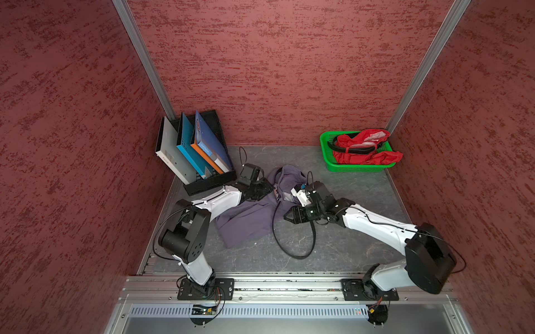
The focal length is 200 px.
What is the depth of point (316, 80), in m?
0.939
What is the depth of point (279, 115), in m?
1.094
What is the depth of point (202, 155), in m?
0.884
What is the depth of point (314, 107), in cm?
105.6
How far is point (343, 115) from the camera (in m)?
1.093
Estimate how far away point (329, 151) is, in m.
1.213
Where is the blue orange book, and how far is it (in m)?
(205, 145), 0.844 m
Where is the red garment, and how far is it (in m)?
(341, 140), 1.193 m
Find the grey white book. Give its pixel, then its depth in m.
(167, 150), 0.827 m
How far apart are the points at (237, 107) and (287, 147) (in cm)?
38.3
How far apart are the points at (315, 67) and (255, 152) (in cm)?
54.9
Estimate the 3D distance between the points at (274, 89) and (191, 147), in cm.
47.1
